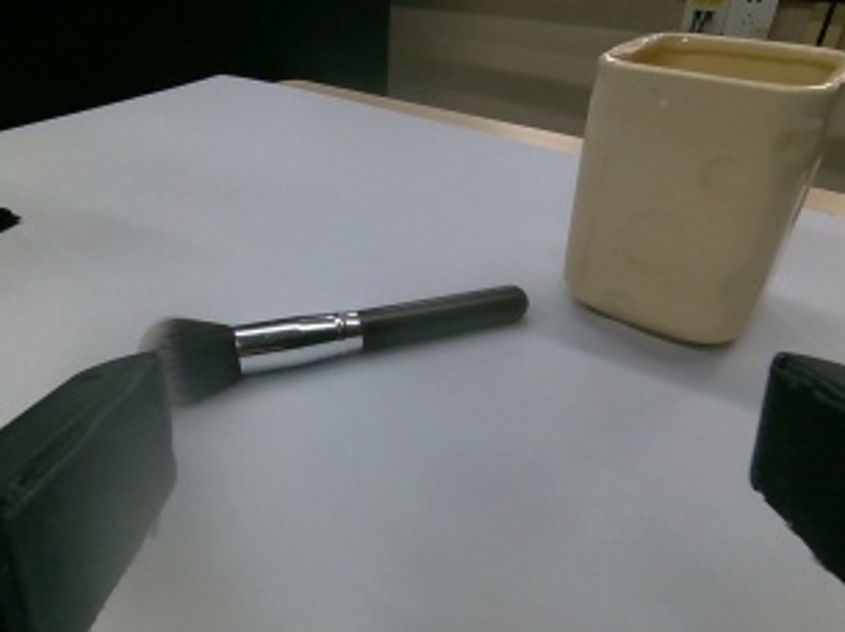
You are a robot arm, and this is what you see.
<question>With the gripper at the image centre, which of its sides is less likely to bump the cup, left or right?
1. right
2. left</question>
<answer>2. left</answer>
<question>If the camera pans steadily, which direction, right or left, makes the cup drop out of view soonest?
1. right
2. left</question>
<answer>2. left</answer>
